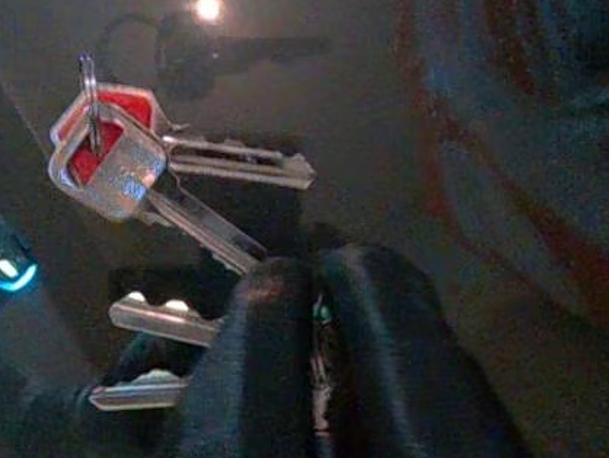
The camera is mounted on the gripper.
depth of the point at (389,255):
8.9 centimetres
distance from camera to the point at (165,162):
11.2 centimetres
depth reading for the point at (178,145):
11.4 centimetres
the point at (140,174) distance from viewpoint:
11.3 centimetres
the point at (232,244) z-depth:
11.9 centimetres
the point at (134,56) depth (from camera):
12.4 centimetres
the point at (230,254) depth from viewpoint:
11.7 centimetres
